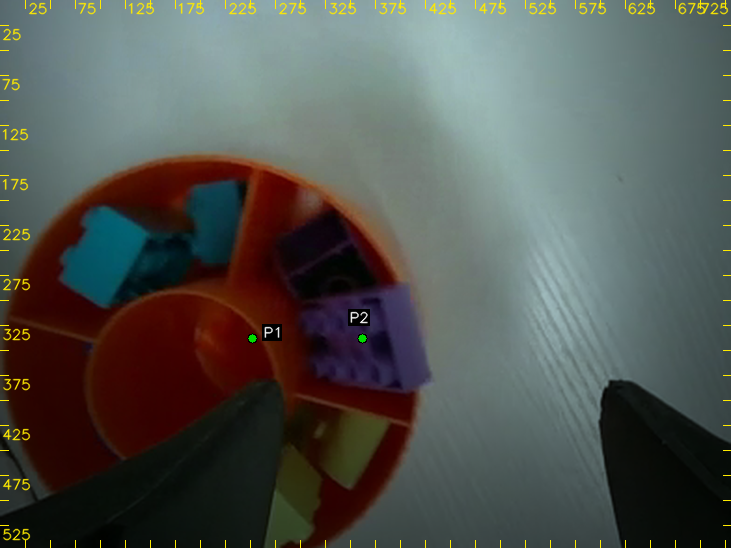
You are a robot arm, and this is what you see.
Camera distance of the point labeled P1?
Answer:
31.6 cm
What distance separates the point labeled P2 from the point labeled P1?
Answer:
9.0 cm
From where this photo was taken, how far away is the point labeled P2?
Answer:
23.9 cm
